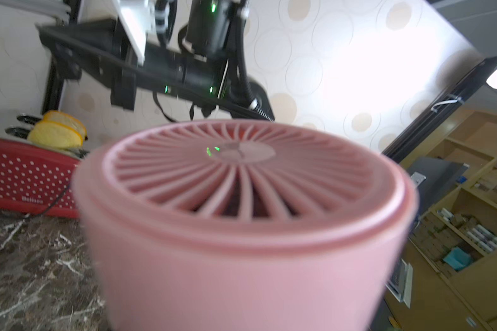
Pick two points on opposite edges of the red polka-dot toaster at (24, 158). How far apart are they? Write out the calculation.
Actual size: about 23.2 cm
Edge pixels: (16, 210), (31, 116)
Size in the image = sqrt((31 - 16)^2 + (210 - 116)^2) = 95 px
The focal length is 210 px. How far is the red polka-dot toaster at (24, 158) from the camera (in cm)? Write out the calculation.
Distance from the camera = focal length * actual size / size in the image = 210 * 23.2 / 95 = 51.3 cm
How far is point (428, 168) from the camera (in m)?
0.635
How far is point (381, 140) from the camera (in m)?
0.669
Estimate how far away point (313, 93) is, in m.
0.638
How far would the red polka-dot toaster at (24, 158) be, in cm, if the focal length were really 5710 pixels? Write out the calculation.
Distance from the camera = focal length * actual size / size in the image = 5710 * 23.2 / 95 = 1394.4 cm
